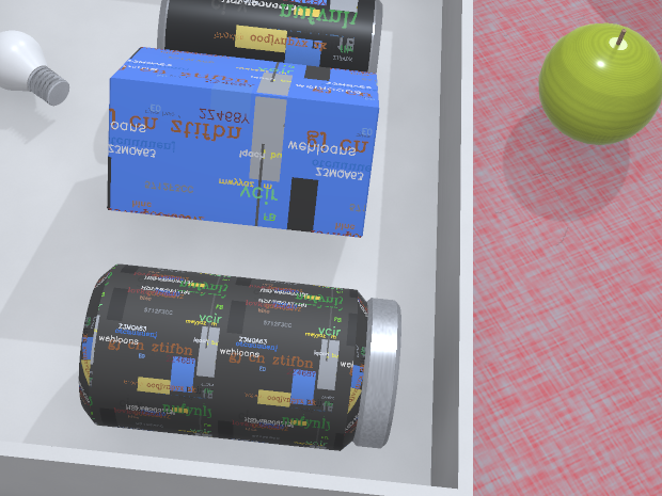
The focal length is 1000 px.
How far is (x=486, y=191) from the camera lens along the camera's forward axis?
1.884 ft

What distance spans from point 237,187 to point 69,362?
0.119 m

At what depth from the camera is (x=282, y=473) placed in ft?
1.287

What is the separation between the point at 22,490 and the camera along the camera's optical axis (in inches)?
16.48

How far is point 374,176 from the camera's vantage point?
570 mm

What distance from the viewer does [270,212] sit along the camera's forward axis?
495 mm

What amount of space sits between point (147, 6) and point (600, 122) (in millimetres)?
289

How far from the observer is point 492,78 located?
62.5cm

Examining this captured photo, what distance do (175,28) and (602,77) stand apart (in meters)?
0.235

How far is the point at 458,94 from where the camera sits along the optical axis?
1.718 feet

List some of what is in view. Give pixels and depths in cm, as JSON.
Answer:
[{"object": "box", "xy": [241, 141], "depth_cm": 48.1}, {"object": "jar", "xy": [239, 358], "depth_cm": 42.2}, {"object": "bulb", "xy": [22, 67], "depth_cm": 56.0}, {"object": "can", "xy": [271, 24], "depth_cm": 54.4}]

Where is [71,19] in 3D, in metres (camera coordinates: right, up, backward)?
(-0.162, 0.142, -0.621)

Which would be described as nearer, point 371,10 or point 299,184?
point 299,184

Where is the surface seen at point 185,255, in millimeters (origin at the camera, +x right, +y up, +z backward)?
(-77, -4, -531)

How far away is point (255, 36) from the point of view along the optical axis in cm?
54.4
